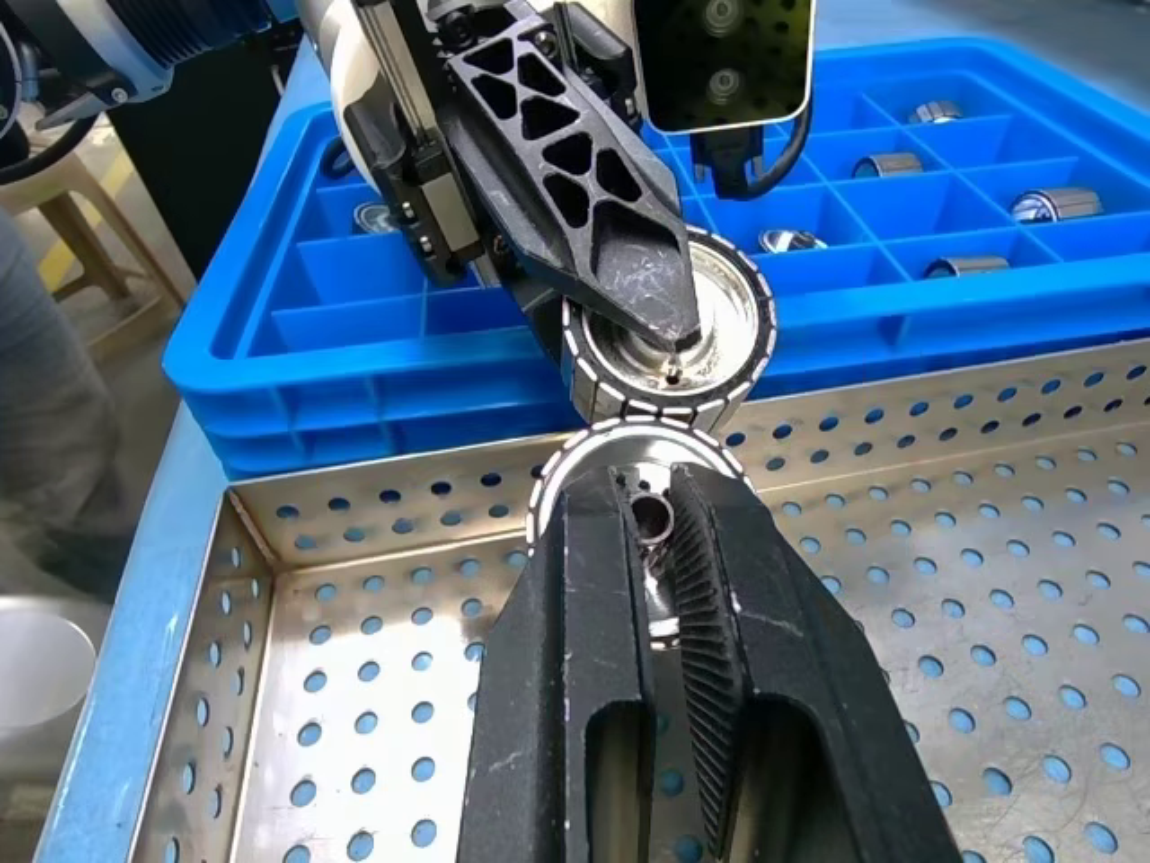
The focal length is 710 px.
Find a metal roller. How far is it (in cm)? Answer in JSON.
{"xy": [620, 376], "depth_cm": 10.7}
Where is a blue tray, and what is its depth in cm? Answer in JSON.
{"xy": [317, 355], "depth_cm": 19.8}
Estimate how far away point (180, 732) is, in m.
0.150
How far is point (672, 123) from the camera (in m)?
0.173
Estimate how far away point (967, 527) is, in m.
0.212
